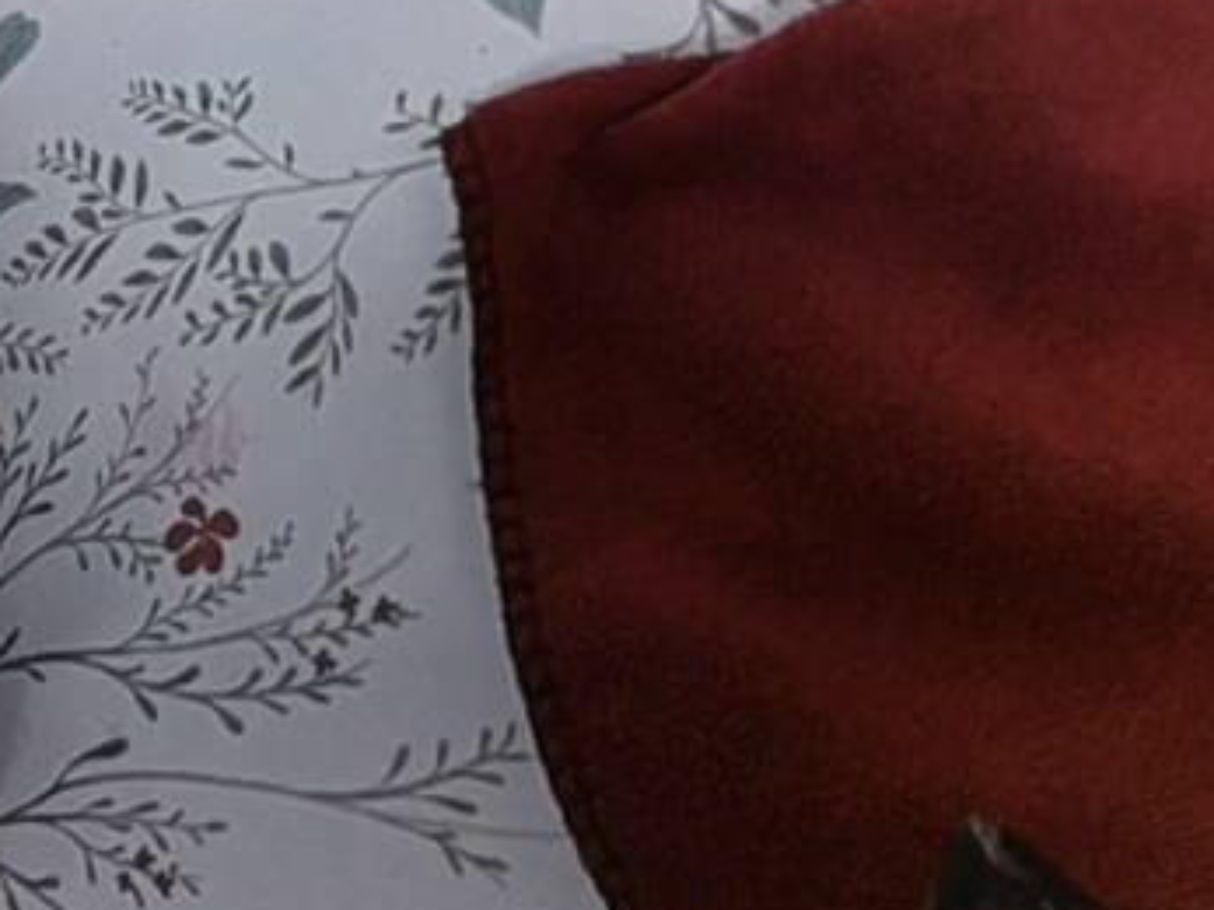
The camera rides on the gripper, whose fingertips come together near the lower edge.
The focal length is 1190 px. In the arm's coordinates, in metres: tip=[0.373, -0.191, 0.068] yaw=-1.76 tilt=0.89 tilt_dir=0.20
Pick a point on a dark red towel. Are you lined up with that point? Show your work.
Dark red towel: pixel (1037, 372)
Where the gripper would land if lowered vertically: (658, 841)
Error right in the image ≈ 0.054 m
Error up in the image ≈ 0.055 m
Image right, in the arm's axes = (cos(yaw), sin(yaw)) = (cos(-1.76), sin(-1.76)) = (-0.188, -0.982)
Image up, in the arm's axes = (-sin(yaw), cos(yaw)) = (0.982, -0.188)
Move = error right × image right + error up × image up = 0.054 × (-0.188, -0.982) + 0.055 × (0.982, -0.188) = (0.044, -0.063) m
Target = tip + move = (0.373, -0.191) + (0.044, -0.063) = (0.417, -0.254) m
Length of the move = √(0.044² + (-0.063)²) = 0.077 m
Lined up (within 0.02 m)? 0.077 ≥ 0.02, so no
